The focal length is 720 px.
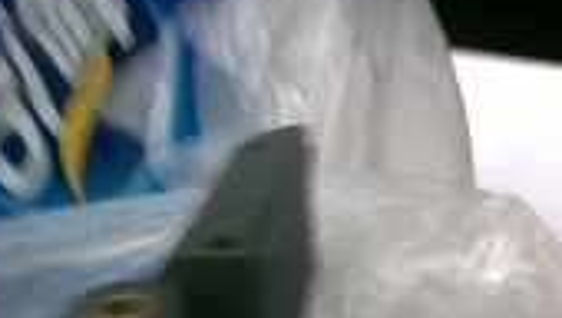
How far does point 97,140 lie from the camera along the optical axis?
16.2cm

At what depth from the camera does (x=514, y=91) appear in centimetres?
42.8

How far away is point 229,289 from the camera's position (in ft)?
0.242

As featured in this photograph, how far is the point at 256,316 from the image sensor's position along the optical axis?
7.4 cm

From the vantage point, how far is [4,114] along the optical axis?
0.143 metres

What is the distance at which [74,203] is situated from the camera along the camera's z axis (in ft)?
0.488

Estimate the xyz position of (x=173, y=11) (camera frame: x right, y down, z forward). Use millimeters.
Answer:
(-26, -37, 184)

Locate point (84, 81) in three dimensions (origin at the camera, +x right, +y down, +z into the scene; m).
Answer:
(-0.041, -0.017, 0.161)

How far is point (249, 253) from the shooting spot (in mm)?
74

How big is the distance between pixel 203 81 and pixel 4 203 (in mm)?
63

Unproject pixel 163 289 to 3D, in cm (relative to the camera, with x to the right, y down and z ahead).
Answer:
(-1.1, 1.2, 7.2)

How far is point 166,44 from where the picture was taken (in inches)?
7.15

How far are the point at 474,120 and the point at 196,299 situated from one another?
0.365 metres

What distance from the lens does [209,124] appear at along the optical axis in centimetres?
18.9
